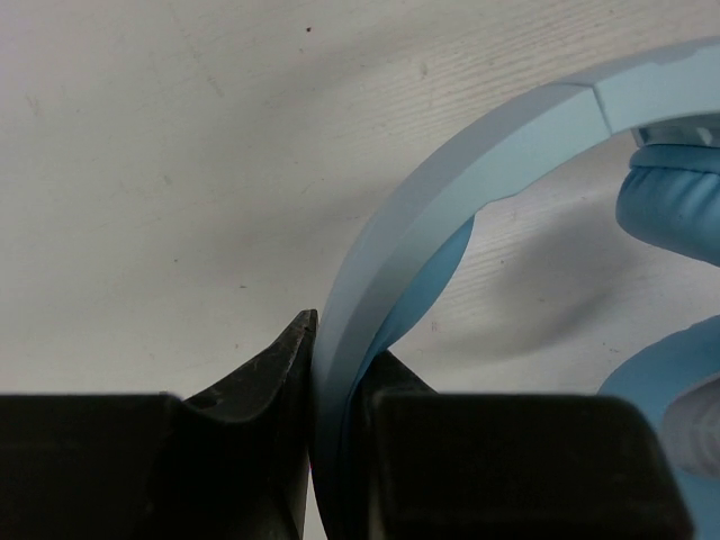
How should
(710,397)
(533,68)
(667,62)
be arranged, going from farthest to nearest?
(533,68) → (710,397) → (667,62)

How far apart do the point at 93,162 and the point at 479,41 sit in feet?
0.796

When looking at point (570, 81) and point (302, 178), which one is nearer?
point (570, 81)

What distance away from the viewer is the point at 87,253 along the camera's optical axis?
295mm

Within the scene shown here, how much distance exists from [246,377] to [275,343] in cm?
2.3

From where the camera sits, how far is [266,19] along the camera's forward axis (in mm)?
244

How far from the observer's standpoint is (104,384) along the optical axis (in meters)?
0.322

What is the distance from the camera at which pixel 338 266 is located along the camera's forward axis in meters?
0.277

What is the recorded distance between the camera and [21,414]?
0.033m

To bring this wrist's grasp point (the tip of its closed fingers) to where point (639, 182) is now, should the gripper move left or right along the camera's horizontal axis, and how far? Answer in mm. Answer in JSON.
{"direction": "right", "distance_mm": 74}

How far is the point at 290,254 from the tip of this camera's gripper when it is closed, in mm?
137

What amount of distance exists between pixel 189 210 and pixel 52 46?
12.4 cm

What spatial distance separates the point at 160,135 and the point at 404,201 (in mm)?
231

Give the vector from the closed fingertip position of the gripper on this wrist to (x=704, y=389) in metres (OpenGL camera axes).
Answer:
(0.129, -0.024, -0.004)

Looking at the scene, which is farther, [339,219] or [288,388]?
[339,219]

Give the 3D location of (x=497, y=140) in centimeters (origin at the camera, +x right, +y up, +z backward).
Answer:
(2.6, 2.4, -7.9)

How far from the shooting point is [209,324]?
0.299 meters

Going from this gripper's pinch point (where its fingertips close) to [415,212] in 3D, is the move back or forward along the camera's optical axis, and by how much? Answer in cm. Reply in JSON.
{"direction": "back", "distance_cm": 6.8}

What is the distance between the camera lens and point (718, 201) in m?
0.092

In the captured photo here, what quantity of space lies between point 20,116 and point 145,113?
8.4 centimetres

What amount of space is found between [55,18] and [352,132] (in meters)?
0.187

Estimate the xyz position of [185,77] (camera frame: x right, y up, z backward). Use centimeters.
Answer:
(-9.8, 11.6, -25.8)

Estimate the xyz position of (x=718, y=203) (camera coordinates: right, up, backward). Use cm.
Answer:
(7.8, 1.5, -9.2)

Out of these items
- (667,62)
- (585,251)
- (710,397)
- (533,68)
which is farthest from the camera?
(585,251)

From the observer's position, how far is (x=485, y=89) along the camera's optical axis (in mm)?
241

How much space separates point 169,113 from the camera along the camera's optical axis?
26.4cm

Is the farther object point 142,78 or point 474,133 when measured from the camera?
point 142,78
